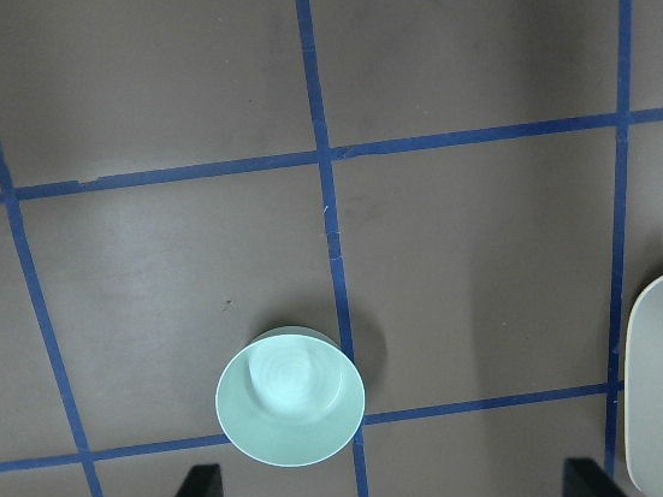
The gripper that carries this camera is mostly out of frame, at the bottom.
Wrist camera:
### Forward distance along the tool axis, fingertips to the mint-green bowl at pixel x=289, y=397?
Looks like 324 mm.

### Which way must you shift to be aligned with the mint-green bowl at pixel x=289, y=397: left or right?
Left, that's it.

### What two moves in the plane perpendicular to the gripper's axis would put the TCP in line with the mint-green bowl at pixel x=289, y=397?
It's 65 mm to the left and 83 mm down in the gripper's frame.

